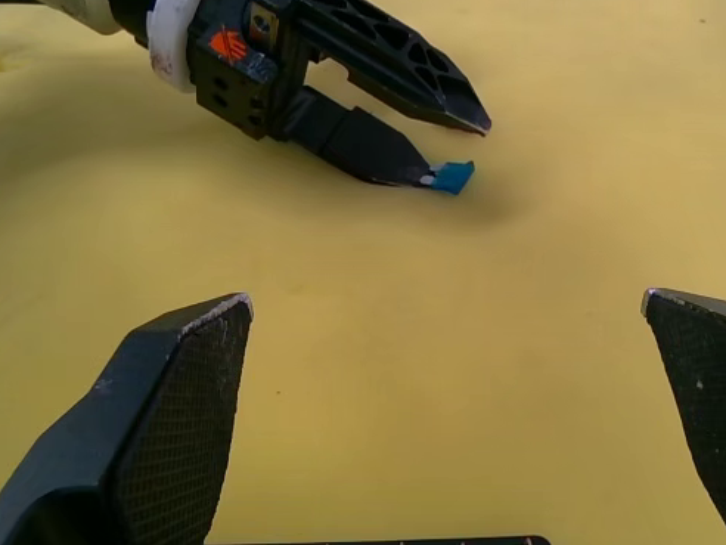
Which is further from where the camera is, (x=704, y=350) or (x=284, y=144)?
(x=284, y=144)

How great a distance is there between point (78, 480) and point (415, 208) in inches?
6.98

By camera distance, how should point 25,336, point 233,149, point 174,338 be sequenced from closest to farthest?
point 174,338
point 25,336
point 233,149

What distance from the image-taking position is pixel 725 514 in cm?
7.9

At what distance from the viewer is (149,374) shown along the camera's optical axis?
69mm

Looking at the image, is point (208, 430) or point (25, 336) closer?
point (208, 430)

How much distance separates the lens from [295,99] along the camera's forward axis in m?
0.23

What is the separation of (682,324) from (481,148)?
16.6 centimetres

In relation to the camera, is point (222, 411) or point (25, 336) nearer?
point (222, 411)

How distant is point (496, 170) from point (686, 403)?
0.16 m

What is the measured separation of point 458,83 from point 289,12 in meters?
0.06

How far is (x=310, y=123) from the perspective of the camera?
0.765ft

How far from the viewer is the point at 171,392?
0.231ft

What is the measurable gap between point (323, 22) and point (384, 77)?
0.085 ft

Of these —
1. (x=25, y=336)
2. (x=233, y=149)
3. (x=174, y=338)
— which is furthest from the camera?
(x=233, y=149)

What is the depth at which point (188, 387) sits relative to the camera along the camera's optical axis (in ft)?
0.25

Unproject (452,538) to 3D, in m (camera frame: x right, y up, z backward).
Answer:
(0.023, -0.069, -0.149)

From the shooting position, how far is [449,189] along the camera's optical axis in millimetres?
226

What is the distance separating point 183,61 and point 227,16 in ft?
0.08

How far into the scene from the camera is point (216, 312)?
0.295 feet

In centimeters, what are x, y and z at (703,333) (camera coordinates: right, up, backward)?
(5.1, -0.9, -8.3)

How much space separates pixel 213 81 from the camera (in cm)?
20.9

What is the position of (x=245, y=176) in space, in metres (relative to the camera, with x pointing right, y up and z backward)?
(-0.047, 0.038, -0.232)
